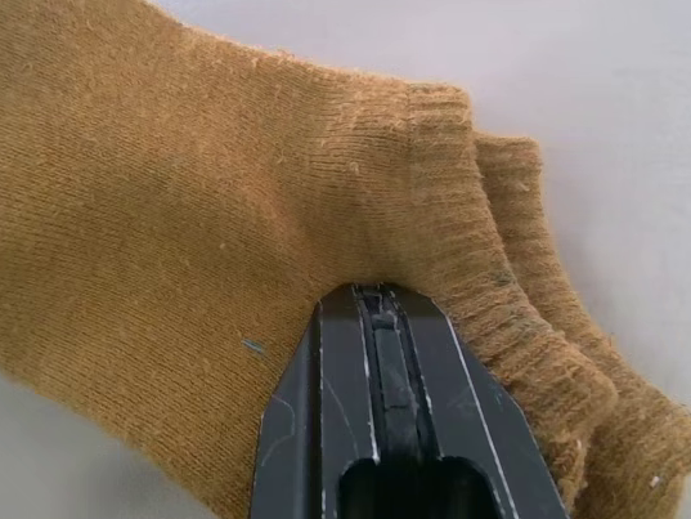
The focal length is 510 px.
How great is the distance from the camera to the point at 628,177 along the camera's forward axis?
4.60 inches

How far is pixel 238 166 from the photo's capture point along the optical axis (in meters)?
0.094

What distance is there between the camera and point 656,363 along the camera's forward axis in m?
0.098

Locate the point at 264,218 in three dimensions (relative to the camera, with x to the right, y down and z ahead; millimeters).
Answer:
(-15, -8, 92)

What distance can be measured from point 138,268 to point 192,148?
0.081 ft

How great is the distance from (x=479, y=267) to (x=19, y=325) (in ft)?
0.270

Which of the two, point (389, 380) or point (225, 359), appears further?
point (225, 359)

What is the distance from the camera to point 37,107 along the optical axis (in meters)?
0.092

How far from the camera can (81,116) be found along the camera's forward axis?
93 mm

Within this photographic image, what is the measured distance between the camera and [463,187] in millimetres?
91

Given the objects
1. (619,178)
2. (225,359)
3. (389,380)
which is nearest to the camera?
(389,380)

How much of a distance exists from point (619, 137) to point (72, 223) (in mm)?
121

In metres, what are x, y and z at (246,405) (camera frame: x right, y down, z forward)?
(-0.017, 0.024, 0.084)

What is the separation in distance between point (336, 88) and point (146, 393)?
0.066 meters

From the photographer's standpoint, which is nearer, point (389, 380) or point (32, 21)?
point (389, 380)

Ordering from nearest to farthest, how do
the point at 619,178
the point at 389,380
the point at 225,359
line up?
the point at 389,380, the point at 225,359, the point at 619,178

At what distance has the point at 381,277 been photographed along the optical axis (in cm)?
9.3

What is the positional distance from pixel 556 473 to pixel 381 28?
0.378 ft

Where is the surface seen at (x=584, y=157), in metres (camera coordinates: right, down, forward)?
(0.055, -0.023, 0.119)

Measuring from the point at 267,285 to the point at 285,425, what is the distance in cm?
3.5

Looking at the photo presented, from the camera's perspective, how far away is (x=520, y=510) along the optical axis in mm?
54

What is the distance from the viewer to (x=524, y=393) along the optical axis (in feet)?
0.252

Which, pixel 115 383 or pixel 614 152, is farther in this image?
pixel 614 152
